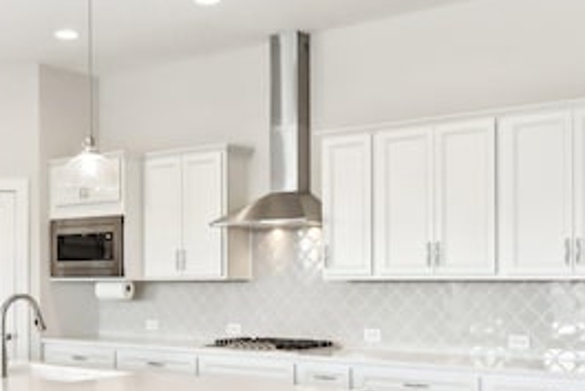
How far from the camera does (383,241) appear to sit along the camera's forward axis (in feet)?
17.3

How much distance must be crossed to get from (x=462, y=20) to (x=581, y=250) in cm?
162

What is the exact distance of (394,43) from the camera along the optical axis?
577 cm

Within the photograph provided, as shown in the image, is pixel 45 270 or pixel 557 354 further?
pixel 45 270

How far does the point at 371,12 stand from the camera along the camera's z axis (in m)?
5.62

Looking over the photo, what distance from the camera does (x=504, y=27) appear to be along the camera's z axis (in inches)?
212

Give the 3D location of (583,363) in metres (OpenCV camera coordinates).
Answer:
(1.52, 0.89, 4.82)

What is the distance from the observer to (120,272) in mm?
6212

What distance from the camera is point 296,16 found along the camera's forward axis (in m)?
5.65

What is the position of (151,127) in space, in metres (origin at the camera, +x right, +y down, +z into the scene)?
(-1.08, -0.52, 6.77)

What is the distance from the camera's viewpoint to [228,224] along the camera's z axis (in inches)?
224

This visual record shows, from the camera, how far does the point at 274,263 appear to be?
20.0 ft

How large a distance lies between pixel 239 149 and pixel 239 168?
0.13 meters

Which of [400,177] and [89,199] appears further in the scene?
[89,199]

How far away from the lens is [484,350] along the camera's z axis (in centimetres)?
524

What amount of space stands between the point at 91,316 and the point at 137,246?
956mm

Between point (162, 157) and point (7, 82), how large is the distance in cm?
135

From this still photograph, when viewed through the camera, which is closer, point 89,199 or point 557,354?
point 557,354

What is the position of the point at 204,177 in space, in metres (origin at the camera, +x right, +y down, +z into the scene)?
(-0.61, -0.12, 6.04)

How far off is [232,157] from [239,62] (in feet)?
2.44

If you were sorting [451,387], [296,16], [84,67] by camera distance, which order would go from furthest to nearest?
[84,67] > [296,16] > [451,387]

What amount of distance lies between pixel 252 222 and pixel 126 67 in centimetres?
196

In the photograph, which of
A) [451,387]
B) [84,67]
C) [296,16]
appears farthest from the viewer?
[84,67]
